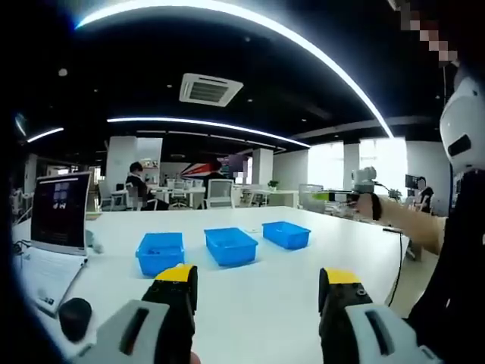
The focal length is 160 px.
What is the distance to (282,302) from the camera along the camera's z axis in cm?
24.8

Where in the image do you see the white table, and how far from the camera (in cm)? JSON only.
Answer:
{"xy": [265, 319], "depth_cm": 20.4}

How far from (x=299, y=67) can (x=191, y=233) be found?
2371 millimetres

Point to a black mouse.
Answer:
(75, 318)

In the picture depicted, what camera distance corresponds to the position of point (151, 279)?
265mm

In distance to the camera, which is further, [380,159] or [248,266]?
[380,159]

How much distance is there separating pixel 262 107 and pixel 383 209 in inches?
127.54

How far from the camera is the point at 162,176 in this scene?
468.1 centimetres

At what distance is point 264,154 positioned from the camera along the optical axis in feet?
17.309

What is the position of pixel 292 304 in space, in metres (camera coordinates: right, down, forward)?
(0.071, 0.198, 0.239)

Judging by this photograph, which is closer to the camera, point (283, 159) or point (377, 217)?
point (377, 217)

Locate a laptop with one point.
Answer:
[59, 220]

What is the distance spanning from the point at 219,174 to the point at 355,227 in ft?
8.104

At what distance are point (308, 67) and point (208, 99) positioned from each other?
1.738 metres

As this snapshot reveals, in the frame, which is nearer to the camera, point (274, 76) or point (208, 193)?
point (274, 76)

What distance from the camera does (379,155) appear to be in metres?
3.388

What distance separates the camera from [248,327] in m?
0.184

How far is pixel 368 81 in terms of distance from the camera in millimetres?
1573

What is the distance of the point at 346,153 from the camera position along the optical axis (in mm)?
4202

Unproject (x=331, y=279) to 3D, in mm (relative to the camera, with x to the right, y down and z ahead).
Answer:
(49, 54, 84)
